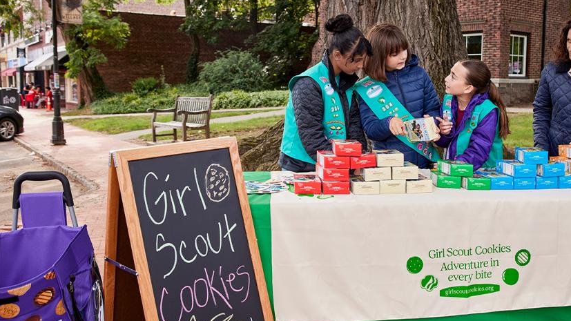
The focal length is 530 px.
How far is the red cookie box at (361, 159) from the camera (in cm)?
293.9
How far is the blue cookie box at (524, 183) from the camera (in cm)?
310.2
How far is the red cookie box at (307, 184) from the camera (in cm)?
290.0
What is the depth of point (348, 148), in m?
2.92
